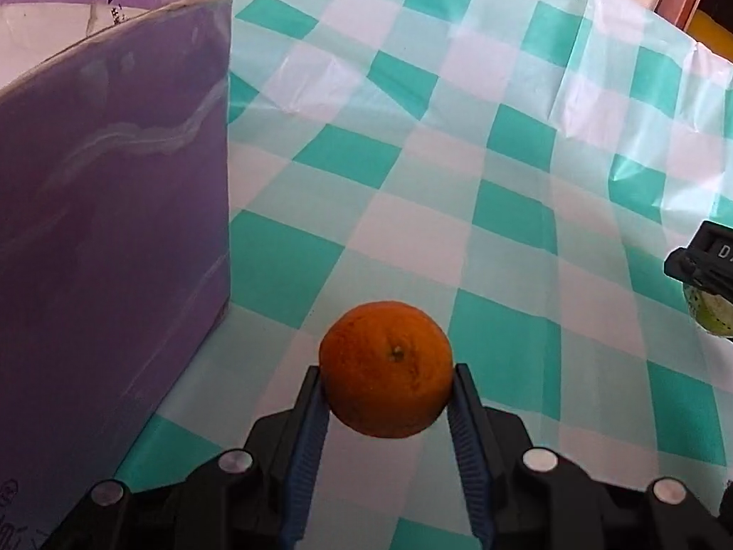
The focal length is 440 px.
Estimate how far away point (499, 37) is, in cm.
34.4
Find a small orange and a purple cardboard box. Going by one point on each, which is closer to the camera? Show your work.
Small orange: at (386, 357), depth ≈ 10.4 cm
Purple cardboard box: at (26, 209), depth ≈ 5.0 cm
Comparison: 5.0 < 10.4
Closer to the camera: purple cardboard box
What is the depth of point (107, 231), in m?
0.07
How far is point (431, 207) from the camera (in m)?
0.25
